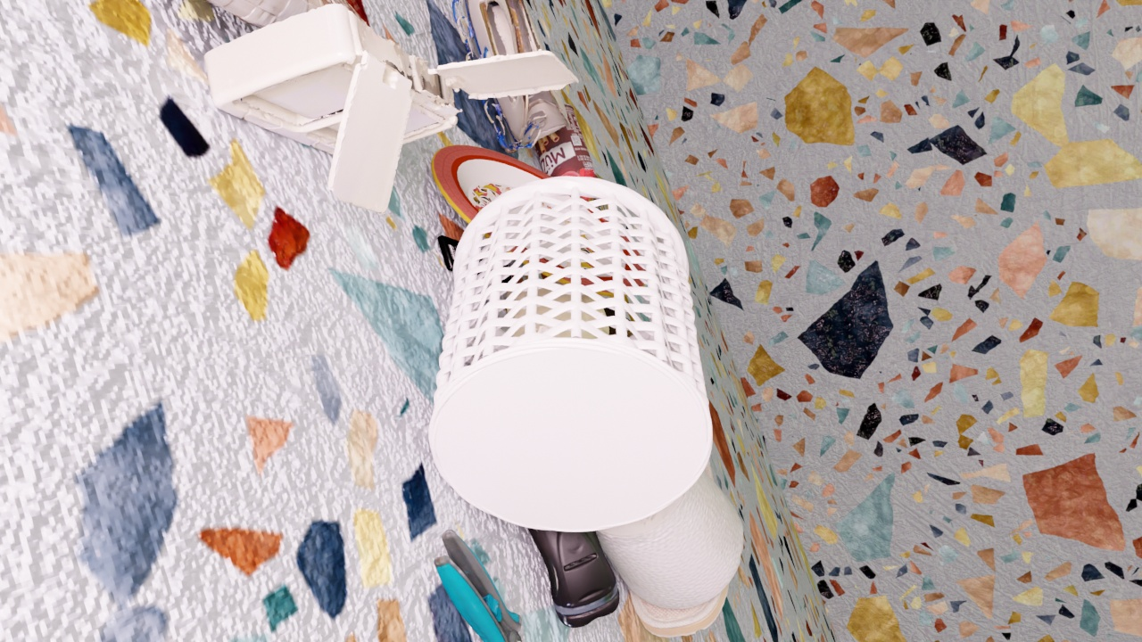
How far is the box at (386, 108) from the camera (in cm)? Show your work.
Edge pixels: (206, 55), (576, 80)
Real size parallel to the image plane ≈ 22.0 cm
Size in pixels = √((576 - 206)² + (80 - 55)²) = 371 px
Focal length ≈ 820 px
Depth = focal length × real size / size in pixels = 820 × 22.0 / 371 = 48.6 cm
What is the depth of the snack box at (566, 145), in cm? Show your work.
Edge pixels: (566, 105), (591, 177)
Real size parallel to the image plane ≈ 10.3 cm
Size in pixels = √((591 - 566)² + (177 - 105)²) = 76 px
Depth = focal length × real size / size in pixels = 820 × 10.3 / 76 = 111.1 cm
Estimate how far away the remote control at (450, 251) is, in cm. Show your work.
Edge pixels: (437, 236), (506, 282)
Real size parallel to the image plane ≈ 7.6 cm
Size in pixels = √((506 - 437)² + (282 - 236)²) = 83 px
Depth = focal length × real size / size in pixels = 820 × 7.6 / 83 = 75.1 cm
